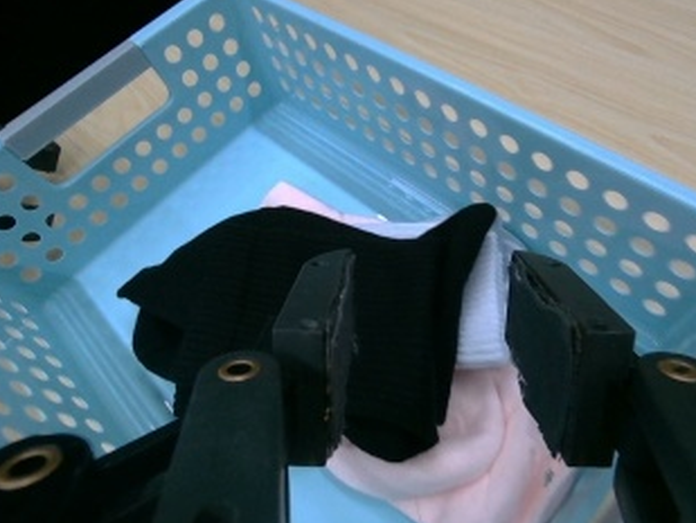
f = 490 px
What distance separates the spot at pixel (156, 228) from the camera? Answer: 29.8 cm.
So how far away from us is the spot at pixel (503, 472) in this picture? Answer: 17.8 cm.
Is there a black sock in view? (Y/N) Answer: Y.
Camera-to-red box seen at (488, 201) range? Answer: No red box in view.
